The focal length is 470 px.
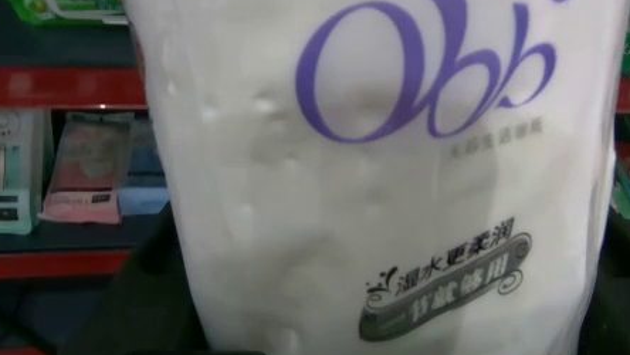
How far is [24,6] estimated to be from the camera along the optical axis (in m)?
0.427

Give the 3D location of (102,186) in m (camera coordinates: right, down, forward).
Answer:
(-0.356, 0.015, 0.801)

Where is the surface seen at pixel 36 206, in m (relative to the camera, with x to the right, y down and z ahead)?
(-0.453, 0.047, 0.780)

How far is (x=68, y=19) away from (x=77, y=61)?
0.051m

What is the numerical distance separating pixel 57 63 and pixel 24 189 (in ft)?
1.439

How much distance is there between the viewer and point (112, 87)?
1.369ft

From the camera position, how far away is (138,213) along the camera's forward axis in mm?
800

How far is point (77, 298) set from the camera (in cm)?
108.5

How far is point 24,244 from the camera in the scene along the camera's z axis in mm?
769

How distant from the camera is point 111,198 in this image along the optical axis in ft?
2.604

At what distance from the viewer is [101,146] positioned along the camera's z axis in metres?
0.833

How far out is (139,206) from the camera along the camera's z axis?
785 millimetres

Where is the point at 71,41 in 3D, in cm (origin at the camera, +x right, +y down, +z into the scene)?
(-22.0, -12.3, 42.5)

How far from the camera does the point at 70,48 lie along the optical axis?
0.419 meters
